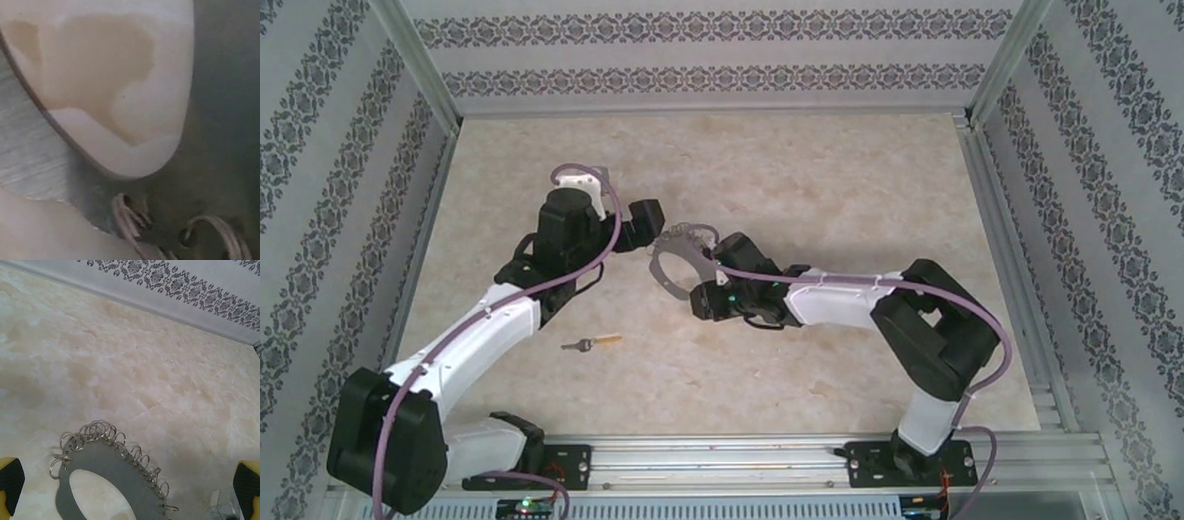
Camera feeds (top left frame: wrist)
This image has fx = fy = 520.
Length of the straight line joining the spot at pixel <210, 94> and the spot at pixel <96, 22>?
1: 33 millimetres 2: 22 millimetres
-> 1
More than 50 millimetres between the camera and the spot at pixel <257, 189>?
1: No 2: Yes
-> 2
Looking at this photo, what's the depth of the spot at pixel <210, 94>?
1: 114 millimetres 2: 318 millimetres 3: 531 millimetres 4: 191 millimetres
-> 1
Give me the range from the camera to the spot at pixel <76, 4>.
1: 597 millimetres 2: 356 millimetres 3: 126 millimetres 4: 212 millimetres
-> 3
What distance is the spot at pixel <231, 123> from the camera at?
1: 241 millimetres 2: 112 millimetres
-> 2
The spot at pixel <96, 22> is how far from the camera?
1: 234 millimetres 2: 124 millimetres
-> 2
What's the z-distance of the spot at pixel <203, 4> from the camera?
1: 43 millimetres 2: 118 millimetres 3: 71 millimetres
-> 2
